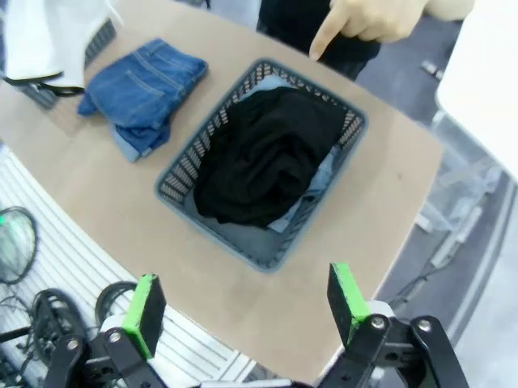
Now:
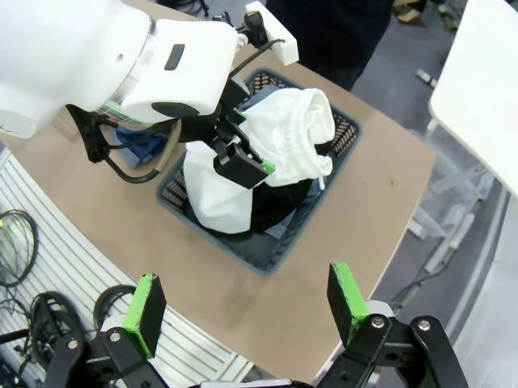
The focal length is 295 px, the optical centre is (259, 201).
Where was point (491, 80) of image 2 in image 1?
[499, 72]
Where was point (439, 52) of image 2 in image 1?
[445, 43]
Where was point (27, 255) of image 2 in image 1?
[28, 251]
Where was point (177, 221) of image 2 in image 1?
[178, 217]
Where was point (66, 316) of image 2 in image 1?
[68, 313]
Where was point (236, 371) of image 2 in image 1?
[239, 369]
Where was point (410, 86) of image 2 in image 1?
[415, 77]
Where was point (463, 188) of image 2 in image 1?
[470, 181]
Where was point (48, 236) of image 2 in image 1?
[49, 233]
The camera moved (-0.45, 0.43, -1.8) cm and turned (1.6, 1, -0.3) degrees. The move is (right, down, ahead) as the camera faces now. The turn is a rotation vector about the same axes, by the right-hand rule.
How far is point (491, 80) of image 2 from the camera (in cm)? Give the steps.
Match in image 1: (499, 72)
Lens distortion: too large to triangulate
Estimated depth ≈ 68.4 cm
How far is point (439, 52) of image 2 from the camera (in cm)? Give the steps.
Match in image 1: (445, 43)
Lens distortion: too large to triangulate
Estimated depth ≈ 178.7 cm
